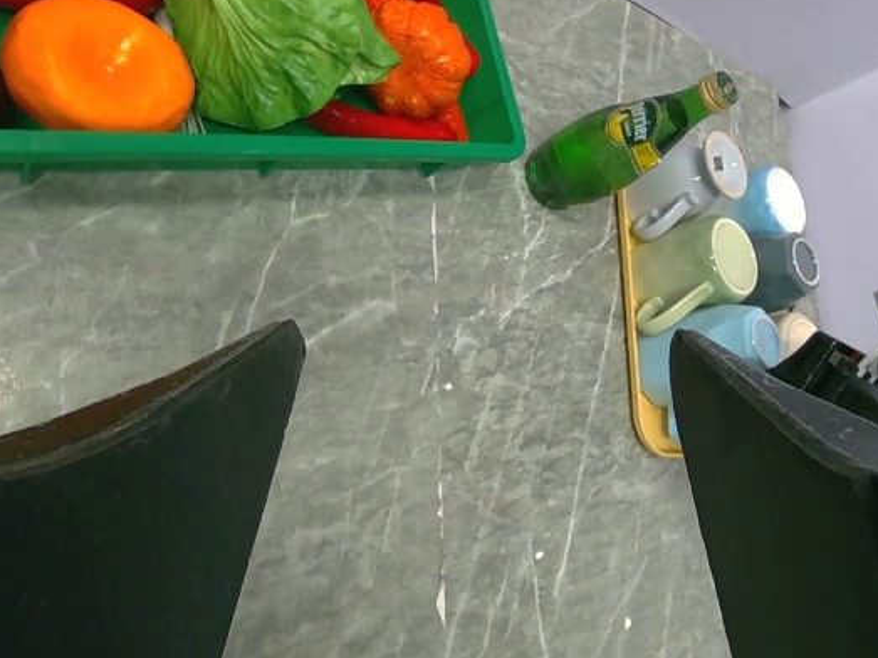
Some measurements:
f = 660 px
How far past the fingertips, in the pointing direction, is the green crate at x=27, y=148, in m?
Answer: About 0.137 metres along the axis.
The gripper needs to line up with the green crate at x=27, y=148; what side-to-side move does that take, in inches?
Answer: Around 8.2 inches left.
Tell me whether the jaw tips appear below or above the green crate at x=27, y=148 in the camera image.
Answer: The jaw tips appear below the green crate at x=27, y=148 in the camera image.
